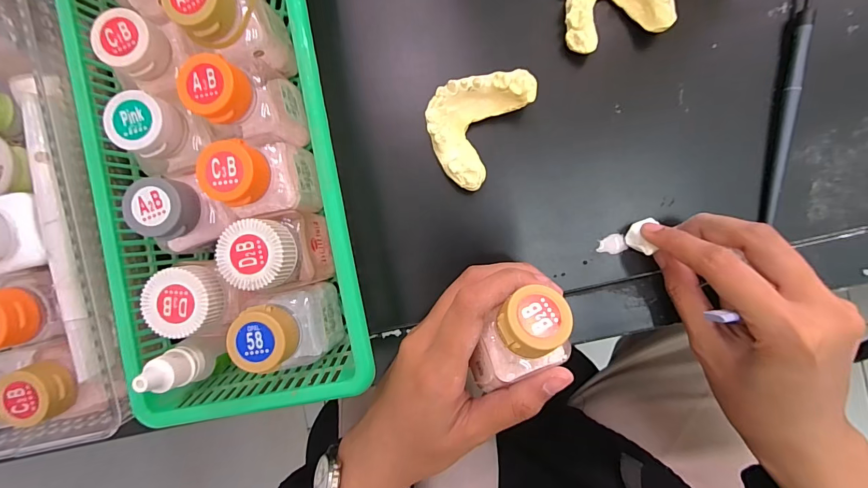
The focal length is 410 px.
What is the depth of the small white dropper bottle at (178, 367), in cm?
21.4
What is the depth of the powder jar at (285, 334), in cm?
21.5
